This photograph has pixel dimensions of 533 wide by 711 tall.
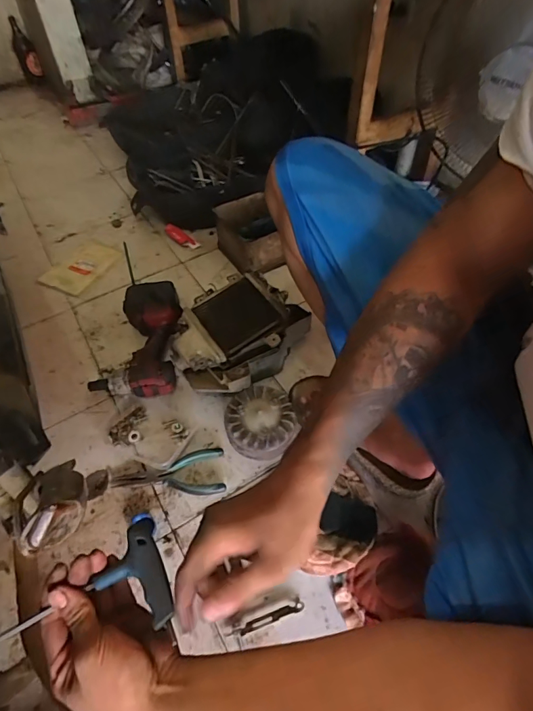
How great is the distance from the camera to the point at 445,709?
0.889ft

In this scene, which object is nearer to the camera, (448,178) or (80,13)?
(448,178)

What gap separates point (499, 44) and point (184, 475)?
1.319m

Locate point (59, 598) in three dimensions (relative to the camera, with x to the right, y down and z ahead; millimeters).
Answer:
(-167, 194, 336)

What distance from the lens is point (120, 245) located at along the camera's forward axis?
120.9 cm

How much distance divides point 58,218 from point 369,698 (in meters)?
1.463

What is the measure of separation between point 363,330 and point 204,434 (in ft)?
1.598

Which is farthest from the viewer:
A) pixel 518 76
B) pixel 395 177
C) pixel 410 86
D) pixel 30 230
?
pixel 410 86

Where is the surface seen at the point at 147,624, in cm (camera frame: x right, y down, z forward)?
(-10.4, 23.1, 36.6)

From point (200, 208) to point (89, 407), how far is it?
0.681 meters

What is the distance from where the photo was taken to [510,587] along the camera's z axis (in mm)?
344

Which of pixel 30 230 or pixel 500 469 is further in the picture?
pixel 30 230

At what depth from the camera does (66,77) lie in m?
2.081

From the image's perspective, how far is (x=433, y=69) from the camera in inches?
42.91

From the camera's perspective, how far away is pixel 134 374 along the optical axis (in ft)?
2.629

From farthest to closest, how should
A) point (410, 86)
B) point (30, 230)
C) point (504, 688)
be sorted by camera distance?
1. point (410, 86)
2. point (30, 230)
3. point (504, 688)

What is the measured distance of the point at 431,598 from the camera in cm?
37.3

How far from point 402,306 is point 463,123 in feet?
3.308

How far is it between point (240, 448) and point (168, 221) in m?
0.788

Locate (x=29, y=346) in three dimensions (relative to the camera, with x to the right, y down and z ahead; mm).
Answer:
(-556, -22, 939)

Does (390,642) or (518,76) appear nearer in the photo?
(390,642)

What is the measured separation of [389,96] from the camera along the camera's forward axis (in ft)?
4.628

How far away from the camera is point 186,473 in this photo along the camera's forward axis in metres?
0.733
